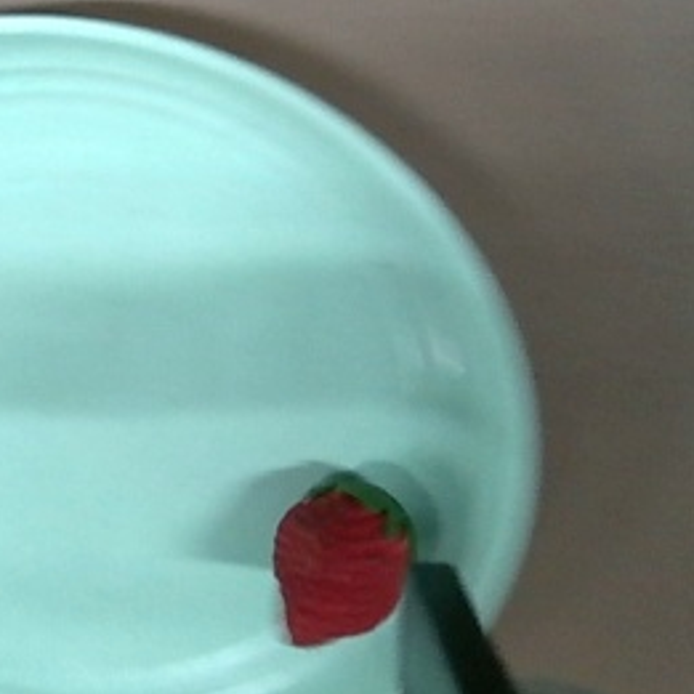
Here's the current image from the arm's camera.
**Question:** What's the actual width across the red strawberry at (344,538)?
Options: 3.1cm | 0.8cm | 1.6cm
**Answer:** 3.1cm

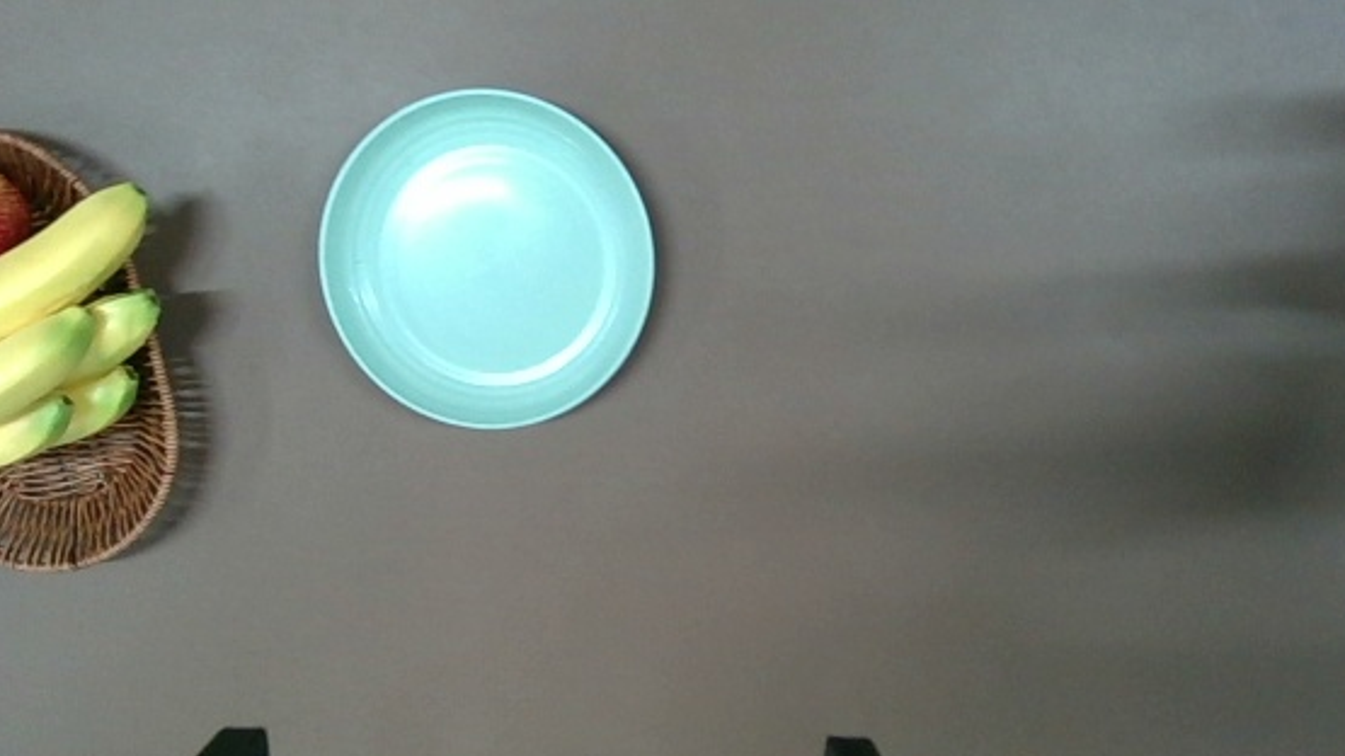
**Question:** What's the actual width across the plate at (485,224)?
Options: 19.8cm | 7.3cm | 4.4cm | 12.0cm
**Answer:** 19.8cm

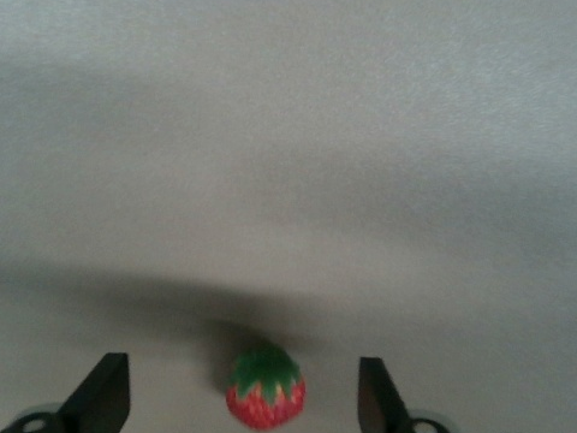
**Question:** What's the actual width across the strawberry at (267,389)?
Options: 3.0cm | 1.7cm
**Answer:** 3.0cm

